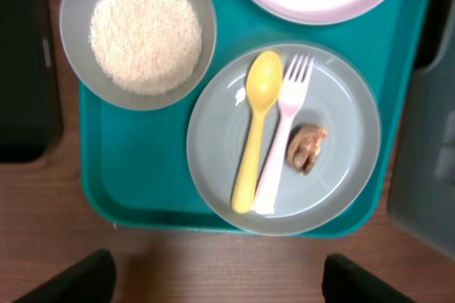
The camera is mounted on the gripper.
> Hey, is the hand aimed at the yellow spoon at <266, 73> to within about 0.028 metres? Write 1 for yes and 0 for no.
0
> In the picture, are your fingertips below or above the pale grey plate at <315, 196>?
Below
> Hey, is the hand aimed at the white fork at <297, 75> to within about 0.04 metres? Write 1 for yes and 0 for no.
0
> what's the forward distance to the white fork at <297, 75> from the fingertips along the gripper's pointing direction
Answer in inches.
8.3 inches
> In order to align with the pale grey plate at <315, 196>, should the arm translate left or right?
Right
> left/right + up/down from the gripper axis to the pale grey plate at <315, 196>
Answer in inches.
Right by 4.0 inches; down by 3.9 inches
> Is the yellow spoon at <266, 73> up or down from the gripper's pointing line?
Up
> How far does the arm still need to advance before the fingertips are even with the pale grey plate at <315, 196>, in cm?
19.3 centimetres
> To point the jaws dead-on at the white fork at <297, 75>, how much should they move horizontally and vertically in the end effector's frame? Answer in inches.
Right by 2.9 inches; up by 0.9 inches
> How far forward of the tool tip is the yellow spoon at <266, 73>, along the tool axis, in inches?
8.0 inches
